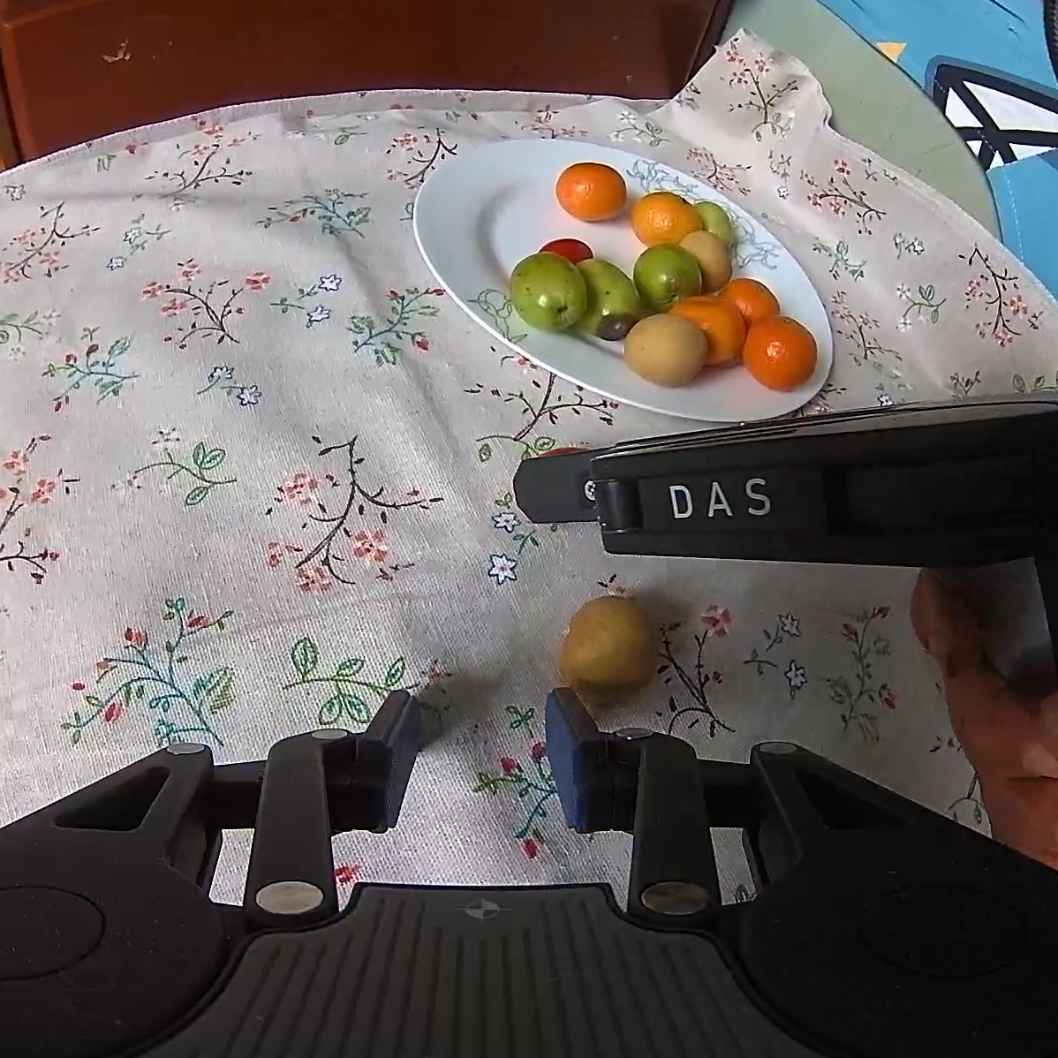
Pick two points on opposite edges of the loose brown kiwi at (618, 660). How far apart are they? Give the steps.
Actual size ≈ 2.8 cm
Edge pixels: (571, 618), (648, 686)
Apparent size = √((648 - 571)² + (686 - 618)²) = 103 px
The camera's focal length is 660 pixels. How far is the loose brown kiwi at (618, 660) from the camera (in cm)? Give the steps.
Distance from the camera = focal length × actual size / apparent size = 660 × 2.8 / 103 = 17.9 cm
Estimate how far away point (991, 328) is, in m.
0.262
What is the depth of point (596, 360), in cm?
23.6
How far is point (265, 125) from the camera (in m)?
0.284
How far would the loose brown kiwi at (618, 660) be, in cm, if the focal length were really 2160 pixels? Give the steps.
Distance from the camera = focal length × actual size / apparent size = 2160 × 2.8 / 103 = 58.7 cm
